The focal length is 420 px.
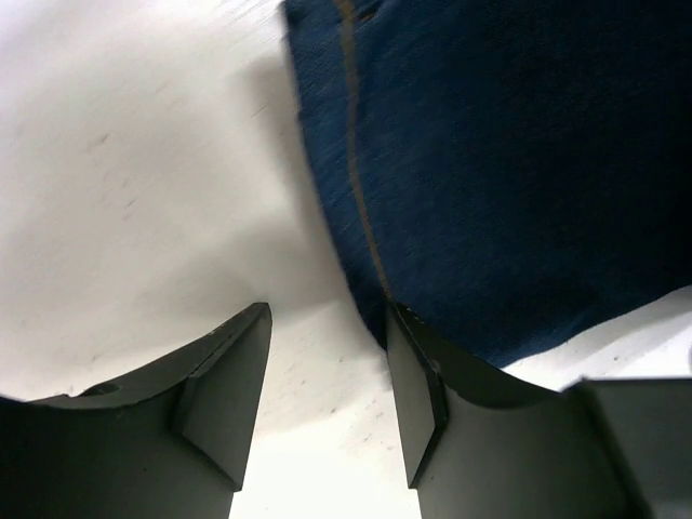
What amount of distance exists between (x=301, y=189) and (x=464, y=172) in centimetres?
5.7

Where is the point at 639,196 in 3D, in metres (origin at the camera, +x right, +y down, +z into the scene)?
(0.122, -0.028, 0.168)

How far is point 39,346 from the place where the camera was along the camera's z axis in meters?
0.134

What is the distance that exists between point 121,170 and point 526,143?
131mm

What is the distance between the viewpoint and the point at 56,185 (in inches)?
4.51

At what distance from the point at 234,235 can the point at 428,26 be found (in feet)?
0.282

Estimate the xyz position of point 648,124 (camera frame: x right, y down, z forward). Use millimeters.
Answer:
(116, -52, 156)

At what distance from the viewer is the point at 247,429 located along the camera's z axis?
0.388ft

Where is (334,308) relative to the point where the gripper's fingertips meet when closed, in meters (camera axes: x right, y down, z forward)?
(0.003, 0.000, 0.011)

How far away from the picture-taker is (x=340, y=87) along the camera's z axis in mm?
122

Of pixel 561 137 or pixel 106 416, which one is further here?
pixel 561 137

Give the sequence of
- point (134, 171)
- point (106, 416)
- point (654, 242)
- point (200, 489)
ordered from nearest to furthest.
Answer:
point (106, 416), point (200, 489), point (134, 171), point (654, 242)

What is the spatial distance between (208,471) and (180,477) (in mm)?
15

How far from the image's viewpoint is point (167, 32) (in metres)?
0.106

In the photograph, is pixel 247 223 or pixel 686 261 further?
pixel 686 261

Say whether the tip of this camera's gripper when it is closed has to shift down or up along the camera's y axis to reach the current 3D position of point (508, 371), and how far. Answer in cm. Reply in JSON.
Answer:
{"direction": "down", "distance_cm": 3.4}

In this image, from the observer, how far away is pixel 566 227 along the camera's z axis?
16.7 cm

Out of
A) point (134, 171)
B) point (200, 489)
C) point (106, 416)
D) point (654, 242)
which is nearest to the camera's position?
point (106, 416)

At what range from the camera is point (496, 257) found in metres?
0.164

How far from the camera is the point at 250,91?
0.117m

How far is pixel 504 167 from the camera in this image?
5.87 inches

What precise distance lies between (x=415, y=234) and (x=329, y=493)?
0.481 ft

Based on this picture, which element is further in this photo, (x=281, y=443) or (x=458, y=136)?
(x=281, y=443)

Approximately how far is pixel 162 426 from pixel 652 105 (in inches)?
7.36

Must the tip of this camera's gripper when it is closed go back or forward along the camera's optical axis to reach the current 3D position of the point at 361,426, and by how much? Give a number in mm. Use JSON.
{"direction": "forward", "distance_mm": 47}

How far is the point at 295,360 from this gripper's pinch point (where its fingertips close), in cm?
3.0

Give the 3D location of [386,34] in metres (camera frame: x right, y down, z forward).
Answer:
(0.014, -0.066, 0.119)
